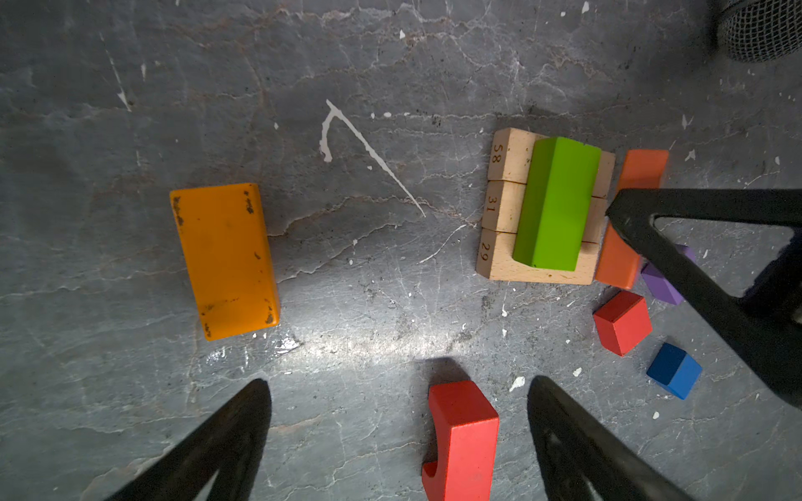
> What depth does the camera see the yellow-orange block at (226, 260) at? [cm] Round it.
11 centimeters
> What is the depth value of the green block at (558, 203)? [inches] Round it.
5 inches
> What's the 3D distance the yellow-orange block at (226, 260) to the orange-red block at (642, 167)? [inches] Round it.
7 inches
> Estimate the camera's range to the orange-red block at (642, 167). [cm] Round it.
13 centimeters
